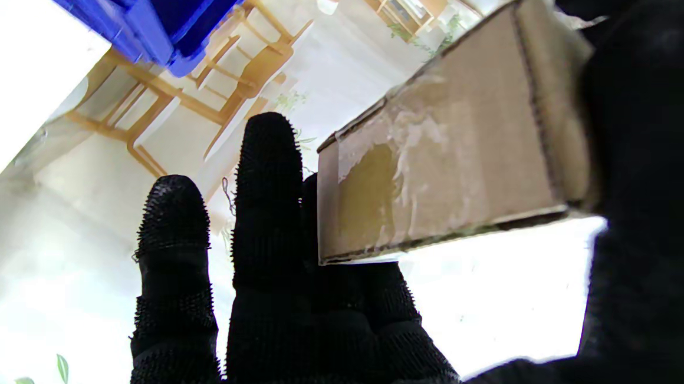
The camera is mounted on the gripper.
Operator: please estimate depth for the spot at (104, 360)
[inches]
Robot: 19.2
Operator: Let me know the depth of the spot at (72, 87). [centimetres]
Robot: 38.0
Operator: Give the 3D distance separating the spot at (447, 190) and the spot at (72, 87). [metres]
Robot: 0.485
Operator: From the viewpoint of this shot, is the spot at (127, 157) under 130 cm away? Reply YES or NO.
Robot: YES
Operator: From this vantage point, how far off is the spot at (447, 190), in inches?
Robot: 2.5
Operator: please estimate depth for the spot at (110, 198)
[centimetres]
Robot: 57.2
